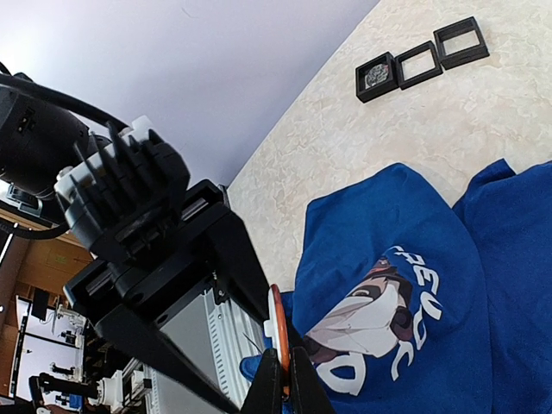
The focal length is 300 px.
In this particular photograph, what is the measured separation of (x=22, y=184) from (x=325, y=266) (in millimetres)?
321

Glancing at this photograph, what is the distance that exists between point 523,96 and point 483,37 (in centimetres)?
12.0

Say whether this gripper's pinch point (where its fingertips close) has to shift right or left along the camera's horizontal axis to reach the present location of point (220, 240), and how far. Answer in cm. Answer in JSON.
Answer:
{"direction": "left", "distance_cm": 3.0}

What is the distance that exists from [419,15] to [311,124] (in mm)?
289

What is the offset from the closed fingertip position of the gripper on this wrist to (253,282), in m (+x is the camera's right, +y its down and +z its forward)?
(-0.014, -0.015, 0.049)

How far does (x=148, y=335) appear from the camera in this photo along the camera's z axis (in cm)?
11.9

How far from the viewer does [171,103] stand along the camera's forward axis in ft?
1.88

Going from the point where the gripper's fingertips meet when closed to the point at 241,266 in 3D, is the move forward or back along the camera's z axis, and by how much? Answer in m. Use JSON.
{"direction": "forward", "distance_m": 0.051}

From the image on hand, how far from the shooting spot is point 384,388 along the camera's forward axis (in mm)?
140

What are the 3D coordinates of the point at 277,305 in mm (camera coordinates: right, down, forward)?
(0, 36, 103)

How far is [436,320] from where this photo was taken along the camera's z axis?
0.20 meters

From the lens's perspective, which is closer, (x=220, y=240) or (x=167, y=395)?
(x=220, y=240)

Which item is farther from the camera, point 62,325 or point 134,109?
point 62,325

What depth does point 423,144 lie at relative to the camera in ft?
1.06

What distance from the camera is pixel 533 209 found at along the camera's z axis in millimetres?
192

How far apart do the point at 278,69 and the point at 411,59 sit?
30.4 centimetres

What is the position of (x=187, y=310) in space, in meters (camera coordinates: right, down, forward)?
(-0.215, 0.243, 0.645)

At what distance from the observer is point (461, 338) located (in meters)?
0.20

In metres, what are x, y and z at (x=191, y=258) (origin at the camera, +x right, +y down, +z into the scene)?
(-0.045, 0.026, 0.147)

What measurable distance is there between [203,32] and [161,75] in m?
0.12

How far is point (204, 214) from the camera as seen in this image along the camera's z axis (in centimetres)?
15.2

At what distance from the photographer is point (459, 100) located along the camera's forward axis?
0.30 meters

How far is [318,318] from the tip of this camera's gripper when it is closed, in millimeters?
230

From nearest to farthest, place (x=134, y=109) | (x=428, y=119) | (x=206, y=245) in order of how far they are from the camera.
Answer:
(x=206, y=245) < (x=428, y=119) < (x=134, y=109)

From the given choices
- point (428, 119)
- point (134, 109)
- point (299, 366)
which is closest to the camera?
point (299, 366)

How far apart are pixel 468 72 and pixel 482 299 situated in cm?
27.8

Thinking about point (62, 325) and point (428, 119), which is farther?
point (62, 325)
